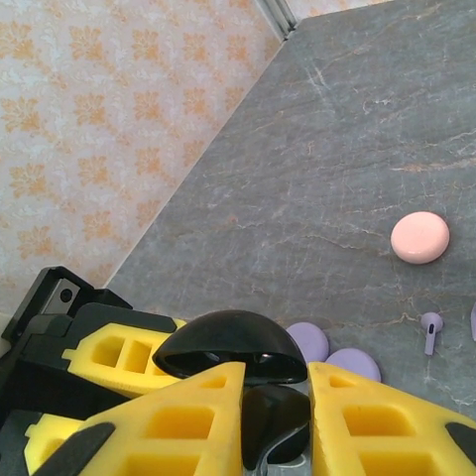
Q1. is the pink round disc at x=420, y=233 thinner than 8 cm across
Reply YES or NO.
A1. YES

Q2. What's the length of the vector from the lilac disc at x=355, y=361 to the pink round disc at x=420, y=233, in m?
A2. approximately 0.122 m

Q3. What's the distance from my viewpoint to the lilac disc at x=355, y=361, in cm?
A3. approximately 30.7 cm

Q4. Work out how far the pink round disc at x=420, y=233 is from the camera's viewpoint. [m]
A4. approximately 0.334 m

